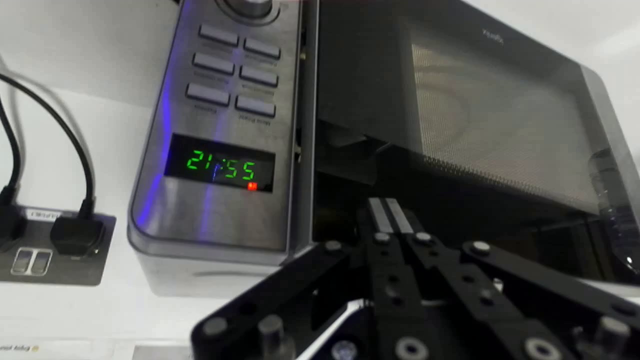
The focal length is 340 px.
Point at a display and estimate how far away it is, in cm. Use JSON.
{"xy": [220, 165], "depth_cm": 18.1}
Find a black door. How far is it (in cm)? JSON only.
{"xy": [360, 90], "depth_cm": 21.0}
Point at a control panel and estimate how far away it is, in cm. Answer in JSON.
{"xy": [230, 215], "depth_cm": 17.3}
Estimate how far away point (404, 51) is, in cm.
24.4
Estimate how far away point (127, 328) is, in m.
0.399
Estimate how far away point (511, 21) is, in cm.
34.8
